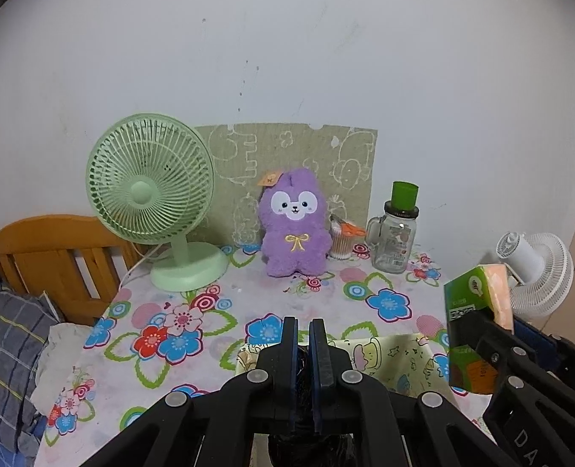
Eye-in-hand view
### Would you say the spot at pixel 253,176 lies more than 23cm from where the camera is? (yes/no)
Yes.

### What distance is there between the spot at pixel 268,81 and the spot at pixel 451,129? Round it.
Around 45cm, point to point.

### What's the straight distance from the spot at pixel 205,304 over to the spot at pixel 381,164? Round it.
My estimate is 48cm.

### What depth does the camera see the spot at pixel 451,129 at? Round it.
Somewhere near 52cm.

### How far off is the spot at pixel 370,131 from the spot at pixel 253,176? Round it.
Roughly 28cm.

